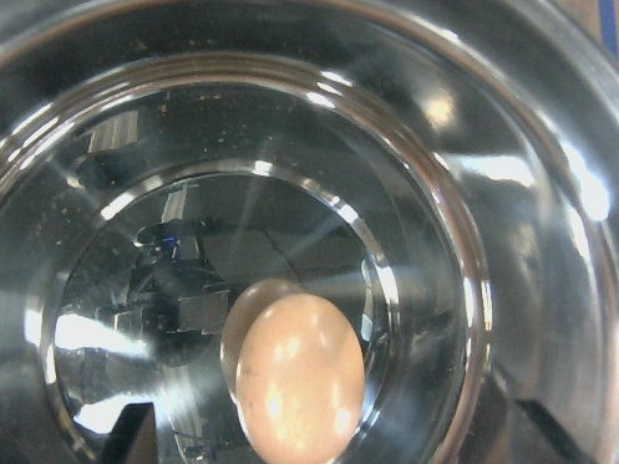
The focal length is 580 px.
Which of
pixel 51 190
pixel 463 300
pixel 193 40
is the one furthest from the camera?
pixel 463 300

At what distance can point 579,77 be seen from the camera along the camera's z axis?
5.75 inches

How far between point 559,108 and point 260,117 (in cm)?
9.8

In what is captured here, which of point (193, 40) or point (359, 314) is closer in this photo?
point (193, 40)

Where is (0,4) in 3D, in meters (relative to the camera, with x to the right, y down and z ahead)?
(-0.064, -0.047, 0.115)

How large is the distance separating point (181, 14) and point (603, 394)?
6.45 inches

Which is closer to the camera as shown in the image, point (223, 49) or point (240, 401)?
point (223, 49)

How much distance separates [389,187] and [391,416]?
9.3 cm

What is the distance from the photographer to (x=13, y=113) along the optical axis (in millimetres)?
153

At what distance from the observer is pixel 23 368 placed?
197 millimetres

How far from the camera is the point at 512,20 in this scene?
14.2 cm

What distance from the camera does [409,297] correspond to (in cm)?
23.6

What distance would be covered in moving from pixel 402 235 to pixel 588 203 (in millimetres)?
77

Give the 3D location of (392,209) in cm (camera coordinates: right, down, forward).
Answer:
(3.3, -0.9, 22.7)

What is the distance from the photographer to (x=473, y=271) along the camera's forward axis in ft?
0.736

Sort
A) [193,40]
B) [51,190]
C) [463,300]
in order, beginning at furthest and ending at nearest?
1. [463,300]
2. [51,190]
3. [193,40]

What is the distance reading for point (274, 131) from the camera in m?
0.209

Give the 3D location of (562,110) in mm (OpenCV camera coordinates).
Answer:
(66, -32, 152)

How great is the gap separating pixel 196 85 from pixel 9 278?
0.294 feet

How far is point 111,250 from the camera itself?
0.681 feet

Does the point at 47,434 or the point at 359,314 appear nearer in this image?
the point at 47,434

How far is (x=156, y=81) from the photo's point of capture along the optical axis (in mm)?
177

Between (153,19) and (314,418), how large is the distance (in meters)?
0.127
